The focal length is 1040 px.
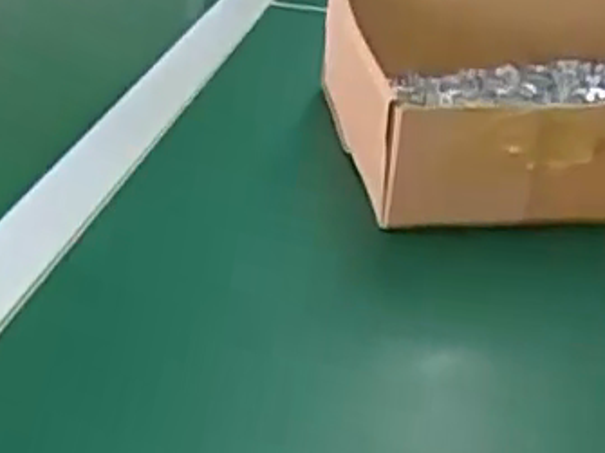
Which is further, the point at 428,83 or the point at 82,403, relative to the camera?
the point at 428,83

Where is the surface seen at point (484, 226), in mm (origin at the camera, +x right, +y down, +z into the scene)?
(90, 0, 525)

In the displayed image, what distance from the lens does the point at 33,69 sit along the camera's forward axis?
2.153 metres

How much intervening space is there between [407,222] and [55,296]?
0.604ft

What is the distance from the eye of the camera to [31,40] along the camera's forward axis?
6.868ft

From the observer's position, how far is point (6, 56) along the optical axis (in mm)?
2073

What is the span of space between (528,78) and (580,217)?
0.145 meters

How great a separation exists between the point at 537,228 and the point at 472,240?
0.109 feet

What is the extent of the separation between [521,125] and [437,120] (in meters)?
0.038

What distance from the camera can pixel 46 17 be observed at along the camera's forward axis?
2081 mm

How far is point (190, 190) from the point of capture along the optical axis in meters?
0.600

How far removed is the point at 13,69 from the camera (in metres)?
2.125

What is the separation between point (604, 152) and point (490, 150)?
0.055 metres

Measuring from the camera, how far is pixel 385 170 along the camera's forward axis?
1.649 ft

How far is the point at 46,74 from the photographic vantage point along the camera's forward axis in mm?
2208

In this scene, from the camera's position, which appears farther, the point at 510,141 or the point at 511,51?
the point at 511,51

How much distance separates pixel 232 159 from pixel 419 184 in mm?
162

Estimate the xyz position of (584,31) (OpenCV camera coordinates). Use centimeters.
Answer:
(17.7, -12.4, 66.7)

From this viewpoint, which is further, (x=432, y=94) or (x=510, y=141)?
(x=432, y=94)

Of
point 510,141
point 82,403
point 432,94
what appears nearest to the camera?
point 510,141

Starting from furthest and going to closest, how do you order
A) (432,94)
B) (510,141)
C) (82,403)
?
1. (432,94)
2. (82,403)
3. (510,141)

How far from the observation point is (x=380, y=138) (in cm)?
50.2

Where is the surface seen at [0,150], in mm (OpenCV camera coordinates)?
(-668, -167, 2264)
